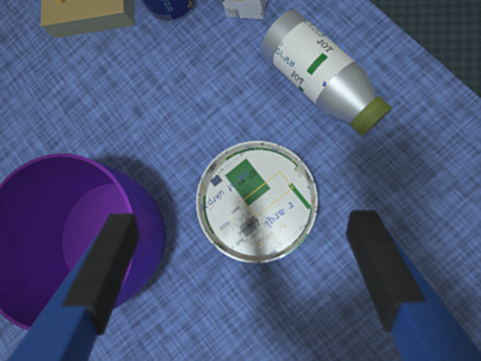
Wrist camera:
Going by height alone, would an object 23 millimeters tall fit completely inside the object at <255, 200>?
no
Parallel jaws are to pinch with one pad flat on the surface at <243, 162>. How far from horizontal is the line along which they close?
90 deg
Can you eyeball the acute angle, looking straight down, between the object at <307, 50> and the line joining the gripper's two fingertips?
49 deg
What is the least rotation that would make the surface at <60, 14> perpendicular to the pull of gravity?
0 deg
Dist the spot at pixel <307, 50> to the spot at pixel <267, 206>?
126 millimeters
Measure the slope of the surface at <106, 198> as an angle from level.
0 deg
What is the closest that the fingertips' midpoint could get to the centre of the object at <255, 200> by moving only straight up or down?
26 millimeters
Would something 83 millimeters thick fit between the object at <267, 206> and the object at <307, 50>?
no
